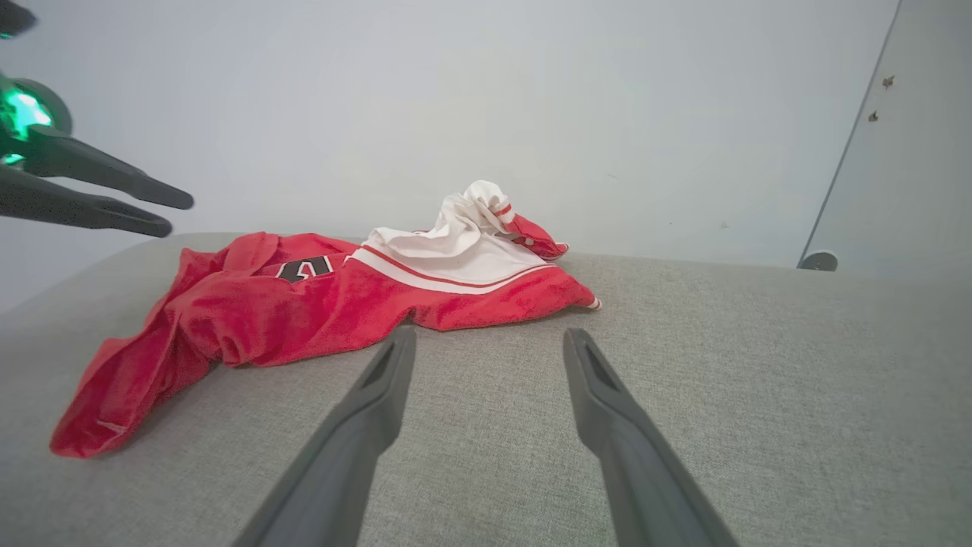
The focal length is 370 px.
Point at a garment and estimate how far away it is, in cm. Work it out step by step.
Location: (304, 312)
Opposite edges: (88, 367), (547, 233)
Size in the image = √((547 - 88)² + (367 - 233)²) = 478 px
True size ≈ 32.3 cm
Distance from the camera = focal length × true size / size in the image = 370 × 32.3 / 478 = 25.0 cm
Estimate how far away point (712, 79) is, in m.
0.423
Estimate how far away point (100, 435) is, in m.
0.207
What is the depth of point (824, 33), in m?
0.376
